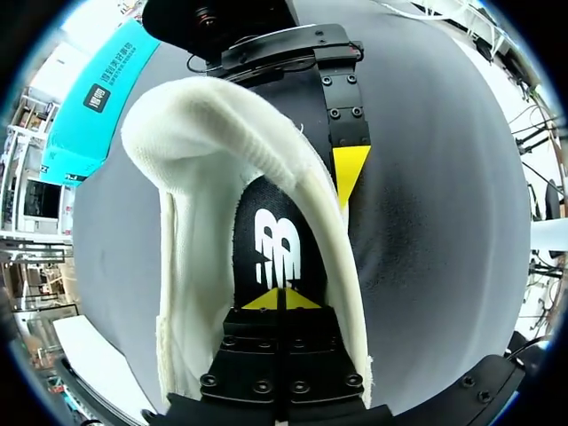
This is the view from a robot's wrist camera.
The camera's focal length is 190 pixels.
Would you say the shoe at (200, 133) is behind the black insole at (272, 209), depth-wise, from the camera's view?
Nope
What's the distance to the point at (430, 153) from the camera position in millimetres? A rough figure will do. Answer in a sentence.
The distance between the camera and the point at (430, 153) comes out to 115 mm.
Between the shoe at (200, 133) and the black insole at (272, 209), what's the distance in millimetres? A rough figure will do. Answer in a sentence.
The distance separating the shoe at (200, 133) and the black insole at (272, 209) is roughly 67 mm.
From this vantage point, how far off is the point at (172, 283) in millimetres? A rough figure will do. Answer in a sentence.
Along the camera's viewing axis, the point at (172, 283) is 69 mm out.
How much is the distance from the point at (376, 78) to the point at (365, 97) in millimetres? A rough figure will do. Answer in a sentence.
The point at (365, 97) lies at a distance from the point at (376, 78) of about 34 mm.
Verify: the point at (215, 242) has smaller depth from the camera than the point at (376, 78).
Yep
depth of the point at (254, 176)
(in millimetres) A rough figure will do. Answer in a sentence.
The point at (254, 176) appears at a camera distance of 112 mm.
